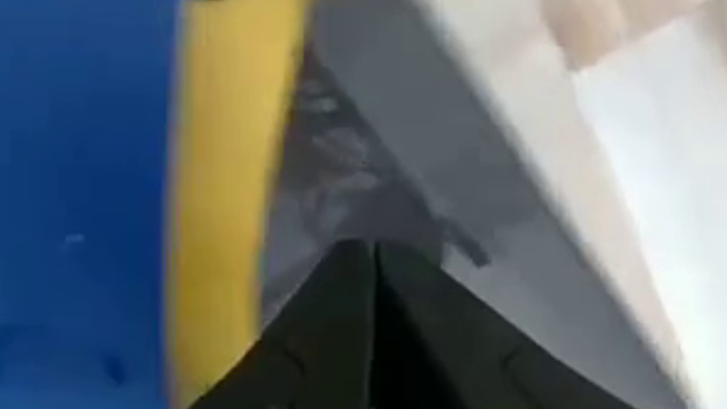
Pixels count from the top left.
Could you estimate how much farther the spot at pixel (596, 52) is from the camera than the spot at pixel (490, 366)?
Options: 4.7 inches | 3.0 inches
4.7 inches

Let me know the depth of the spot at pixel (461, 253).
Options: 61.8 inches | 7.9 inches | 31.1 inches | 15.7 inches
7.9 inches

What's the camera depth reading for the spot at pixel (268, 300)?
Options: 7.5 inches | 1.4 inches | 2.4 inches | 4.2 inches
7.5 inches

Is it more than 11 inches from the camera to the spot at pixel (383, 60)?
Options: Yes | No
No

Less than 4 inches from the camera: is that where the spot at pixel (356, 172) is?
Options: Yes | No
No

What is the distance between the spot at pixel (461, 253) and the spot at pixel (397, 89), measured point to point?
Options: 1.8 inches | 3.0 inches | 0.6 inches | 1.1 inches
1.8 inches

